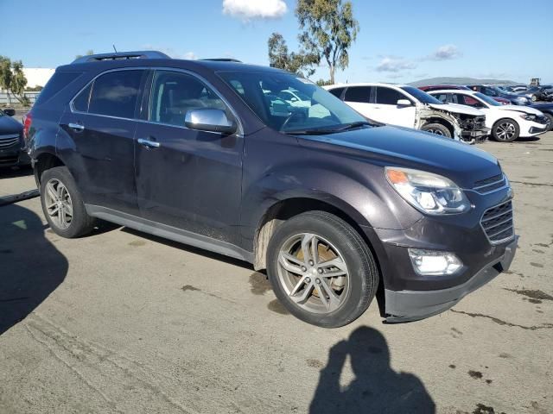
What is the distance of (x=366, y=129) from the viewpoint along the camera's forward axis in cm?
372

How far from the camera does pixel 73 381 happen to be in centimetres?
247

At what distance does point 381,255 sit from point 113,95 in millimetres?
2978

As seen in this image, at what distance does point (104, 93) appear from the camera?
4.24m

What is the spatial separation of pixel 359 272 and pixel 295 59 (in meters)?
40.2

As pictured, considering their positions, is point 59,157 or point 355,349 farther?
point 59,157

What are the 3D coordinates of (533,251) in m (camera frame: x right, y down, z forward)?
(2.59, 0.45, 4.39)

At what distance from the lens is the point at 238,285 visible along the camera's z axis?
373 cm

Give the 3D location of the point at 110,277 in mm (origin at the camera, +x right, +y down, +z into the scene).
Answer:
(-1492, 632, 3908)

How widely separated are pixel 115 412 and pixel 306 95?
9.74 feet

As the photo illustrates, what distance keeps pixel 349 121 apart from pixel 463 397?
2.46 metres

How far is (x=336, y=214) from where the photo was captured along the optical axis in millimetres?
2975

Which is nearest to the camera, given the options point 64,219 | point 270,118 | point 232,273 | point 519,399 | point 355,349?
point 519,399

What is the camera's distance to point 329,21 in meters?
33.8

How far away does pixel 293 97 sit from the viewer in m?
3.81

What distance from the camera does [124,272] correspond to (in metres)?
4.02

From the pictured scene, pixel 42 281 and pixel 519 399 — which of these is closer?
pixel 519 399

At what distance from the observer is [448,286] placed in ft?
8.77

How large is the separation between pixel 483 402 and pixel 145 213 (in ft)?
9.69

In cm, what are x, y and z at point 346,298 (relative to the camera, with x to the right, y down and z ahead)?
(46, 61, 289)

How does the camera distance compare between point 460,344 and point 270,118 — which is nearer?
point 460,344

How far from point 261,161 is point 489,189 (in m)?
1.58

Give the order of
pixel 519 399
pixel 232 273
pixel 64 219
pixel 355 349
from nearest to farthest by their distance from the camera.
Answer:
pixel 519 399 < pixel 355 349 < pixel 232 273 < pixel 64 219
